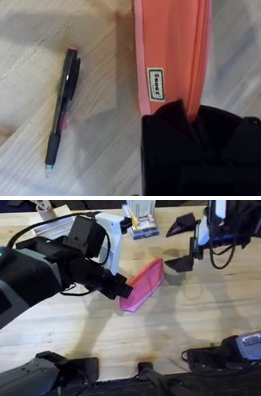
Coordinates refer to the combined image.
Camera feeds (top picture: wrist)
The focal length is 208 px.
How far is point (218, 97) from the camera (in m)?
0.308
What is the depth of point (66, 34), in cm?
22.4
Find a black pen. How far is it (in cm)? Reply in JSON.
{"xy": [62, 112], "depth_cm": 22.6}
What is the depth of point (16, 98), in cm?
21.6
